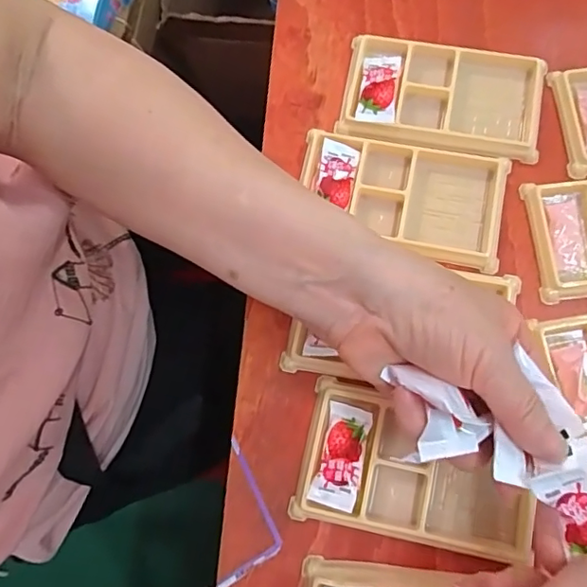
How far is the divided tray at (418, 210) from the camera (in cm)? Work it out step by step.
Endpoints: (300, 178), (503, 208)
Physical span ≈ 13.5 cm
Apparent span = √((503 - 300)² + (208 - 178)²) = 205 px
Focal length ≈ 540 px
Distance from the camera = focal length · physical span / apparent span = 540 · 13.5 / 205 = 35.6 cm
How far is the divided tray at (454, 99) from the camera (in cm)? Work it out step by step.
Endpoints: (346, 81), (540, 113)
Physical span ≈ 13.7 cm
Apparent span = √((540 - 346)² + (113 - 81)²) = 197 px
Distance from the camera = focal length · physical span / apparent span = 540 · 13.7 / 197 = 37.6 cm
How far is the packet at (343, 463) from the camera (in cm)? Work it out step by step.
Endpoints: (354, 405), (328, 509)
Physical span ≈ 6.2 cm
Apparent span = √((354 - 328)² + (509 - 405)²) = 107 px
Distance from the camera = focal length · physical span / apparent span = 540 · 6.2 / 107 = 31.3 cm
